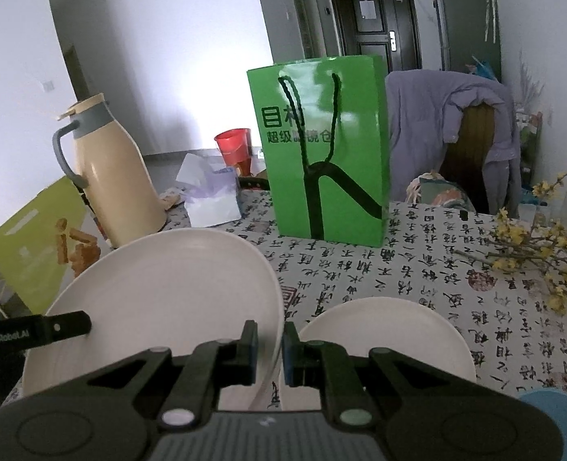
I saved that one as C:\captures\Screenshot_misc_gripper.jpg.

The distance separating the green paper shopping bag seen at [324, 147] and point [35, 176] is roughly 104 in.
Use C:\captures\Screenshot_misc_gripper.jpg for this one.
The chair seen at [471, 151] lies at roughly 33 in from the camera.
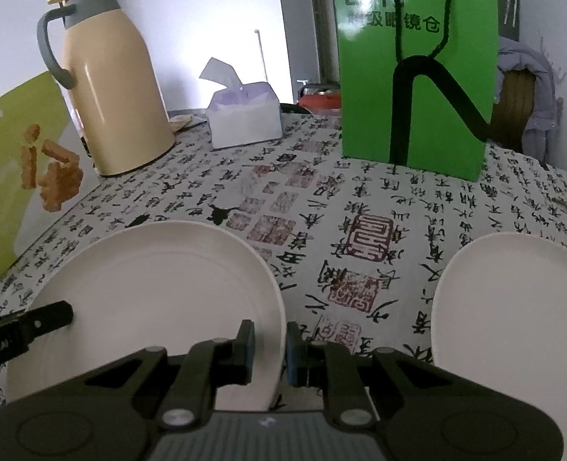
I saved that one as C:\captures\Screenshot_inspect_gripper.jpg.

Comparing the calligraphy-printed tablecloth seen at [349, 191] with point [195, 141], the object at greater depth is point [195, 141].
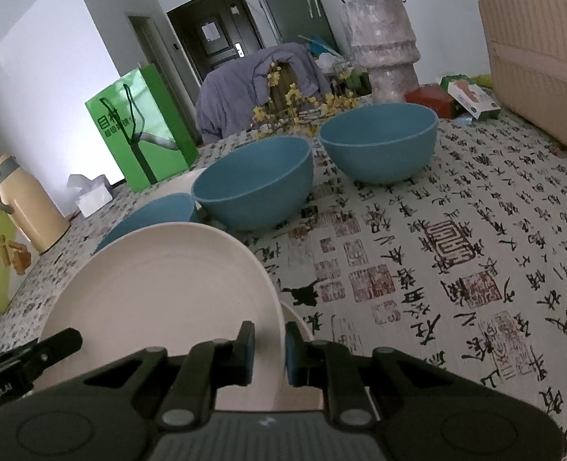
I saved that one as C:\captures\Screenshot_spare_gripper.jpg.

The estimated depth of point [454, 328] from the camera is 7 in.
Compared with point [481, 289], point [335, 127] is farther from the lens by 8 in.
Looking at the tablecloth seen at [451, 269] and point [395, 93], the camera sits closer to the tablecloth seen at [451, 269].
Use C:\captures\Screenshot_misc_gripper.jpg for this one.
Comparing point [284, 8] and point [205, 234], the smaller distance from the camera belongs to point [205, 234].
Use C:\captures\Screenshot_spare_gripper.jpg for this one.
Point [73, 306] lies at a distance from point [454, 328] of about 11 in.
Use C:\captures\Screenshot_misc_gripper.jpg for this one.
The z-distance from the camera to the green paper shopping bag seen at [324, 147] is 16 in.
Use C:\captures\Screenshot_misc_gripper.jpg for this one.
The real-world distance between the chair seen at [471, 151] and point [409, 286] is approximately 29 in.
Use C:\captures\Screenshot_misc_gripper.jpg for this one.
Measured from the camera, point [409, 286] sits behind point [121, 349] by 8 in.
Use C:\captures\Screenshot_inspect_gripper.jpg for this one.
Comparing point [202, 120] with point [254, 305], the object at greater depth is point [202, 120].
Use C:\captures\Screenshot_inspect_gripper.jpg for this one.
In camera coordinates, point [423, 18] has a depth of 9 in.
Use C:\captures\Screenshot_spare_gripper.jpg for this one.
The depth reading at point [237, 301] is 7 in.
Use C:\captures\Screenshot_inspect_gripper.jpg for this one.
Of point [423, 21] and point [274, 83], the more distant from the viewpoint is point [274, 83].
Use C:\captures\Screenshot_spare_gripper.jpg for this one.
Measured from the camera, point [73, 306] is 7 in away.
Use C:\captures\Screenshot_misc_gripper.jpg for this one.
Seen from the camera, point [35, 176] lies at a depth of 75 in.
